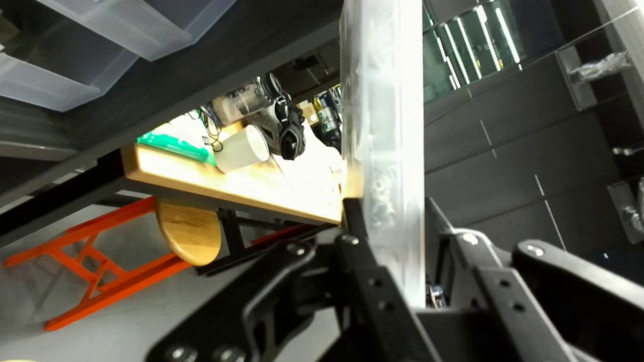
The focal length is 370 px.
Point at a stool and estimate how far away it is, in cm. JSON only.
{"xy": [188, 224], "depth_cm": 126.2}
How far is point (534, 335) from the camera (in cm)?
7.6
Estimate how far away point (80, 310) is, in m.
1.263
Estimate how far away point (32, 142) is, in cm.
36.5
